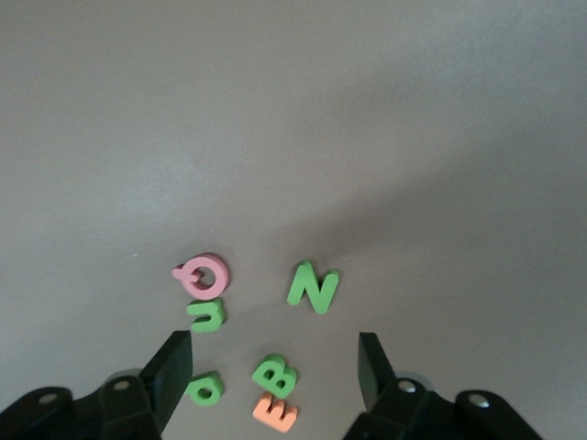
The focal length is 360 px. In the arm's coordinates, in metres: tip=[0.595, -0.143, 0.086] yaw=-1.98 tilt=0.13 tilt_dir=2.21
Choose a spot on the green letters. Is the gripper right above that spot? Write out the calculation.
Green letters: at (312, 288)
Going straight down, the gripper lands at: (289, 287)
Offset right in the image ≈ 0.017 m
Offset up in the image ≈ 0.000 m
Image right, in the arm's axes = (cos(yaw), sin(yaw)) = (cos(-1.98), sin(-1.98)) = (-0.398, -0.917)
Image up, in the arm's axes = (-sin(yaw), cos(yaw)) = (0.917, -0.398)
Move = offset right × image right + offset up × image up = 0.017 × (-0.398, -0.917) + 0.000 × (0.917, -0.398) = (-0.007, -0.016) m
New position = tip + move = (0.595, -0.143) + (-0.007, -0.016) = (0.588, -0.159) m
Length of the move = √((-0.007)² + (-0.016)²) = 0.017 m
Lined up (within 0.02 m)? 0.017 < 0.02, so yes
